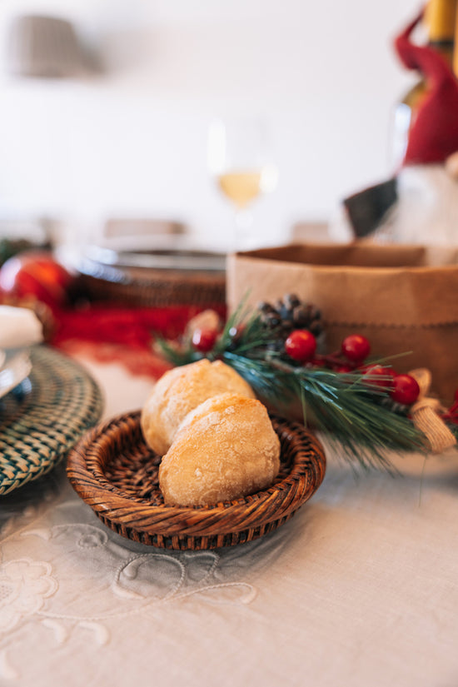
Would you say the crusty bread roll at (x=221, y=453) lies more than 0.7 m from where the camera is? No.
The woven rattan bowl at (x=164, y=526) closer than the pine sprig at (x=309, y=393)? Yes.
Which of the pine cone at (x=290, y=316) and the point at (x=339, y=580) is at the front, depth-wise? The point at (x=339, y=580).
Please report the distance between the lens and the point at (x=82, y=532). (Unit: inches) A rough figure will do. 18 in.
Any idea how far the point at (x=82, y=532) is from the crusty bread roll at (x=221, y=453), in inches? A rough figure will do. 4 in.
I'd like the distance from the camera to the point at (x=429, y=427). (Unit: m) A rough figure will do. 0.50 m.
